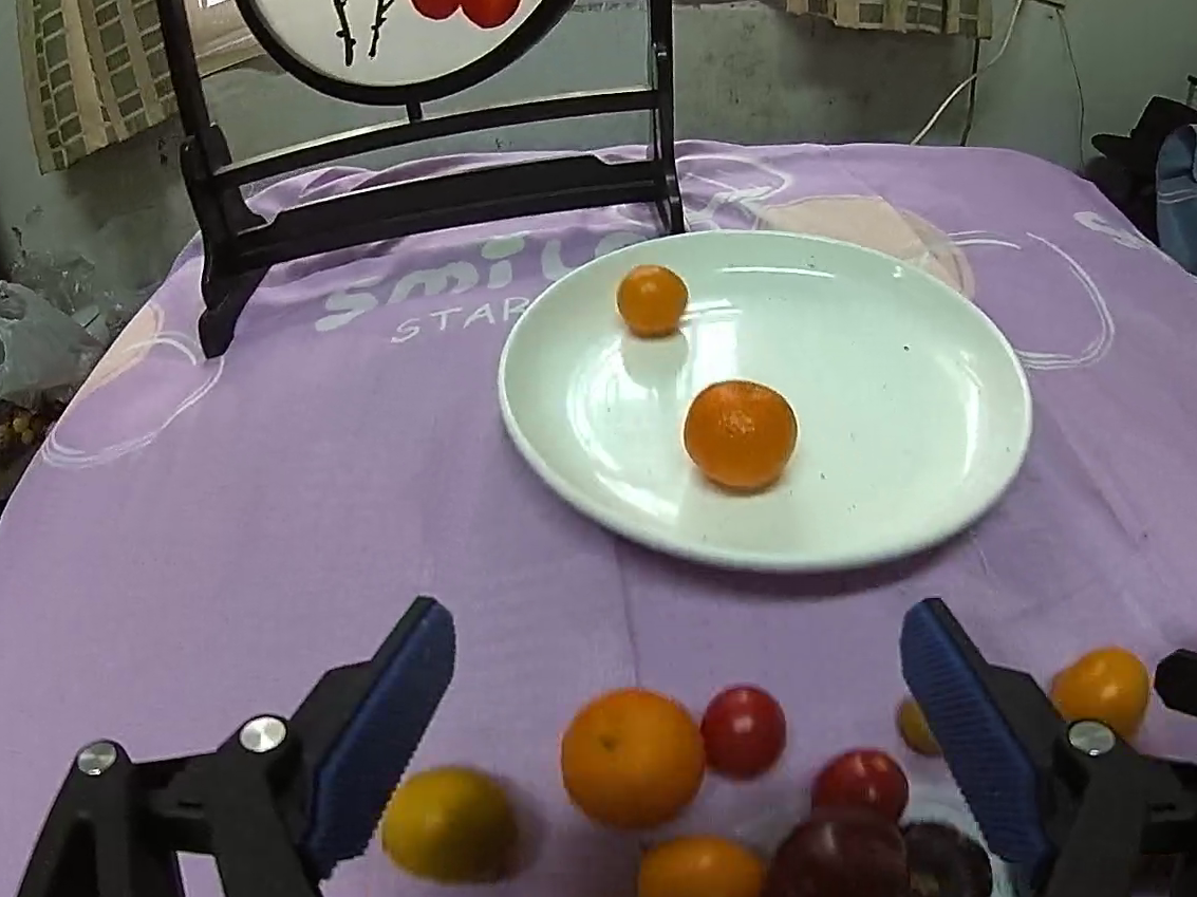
Q: After applying np.flipud to the image, which would appear higher, the mandarin at pixel <737, 431> or the dark plum?
A: the dark plum
Q: Cropping away the upper part of the picture bit by bit, which of the dark plum or the smaller orange fruit at pixel <654, 301> is the last to remain?
A: the dark plum
Q: In a mirrored copy of this image, which would be further right, the smaller orange fruit at pixel <654, 301> or the dark plum?
A: the smaller orange fruit
Q: If this photo were mirrored by mistake, on which side of the dark plum would the smaller orange fruit at pixel <654, 301> appear, right or left?
A: right
Q: Of the statements the mandarin at pixel <737, 431> is nearer or the dark plum is nearer, regarding closeness to the lens, which one holds?
A: the dark plum is nearer
